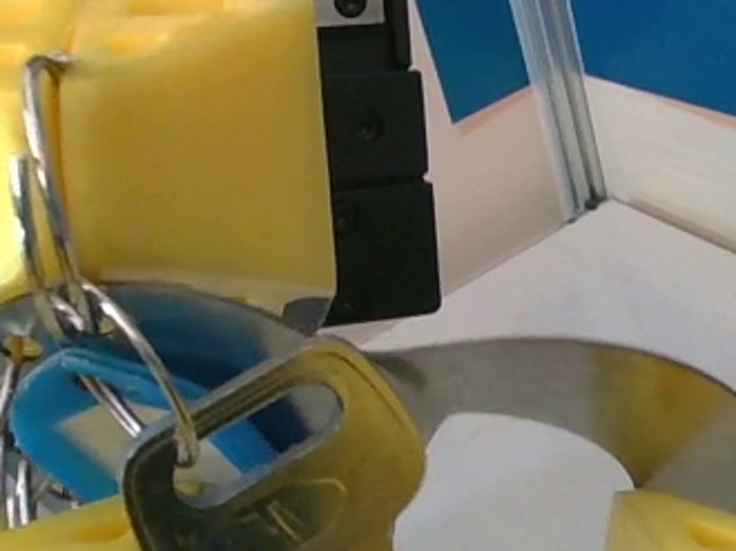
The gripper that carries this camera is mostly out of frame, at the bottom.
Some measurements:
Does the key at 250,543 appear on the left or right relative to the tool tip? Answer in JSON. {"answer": "left"}
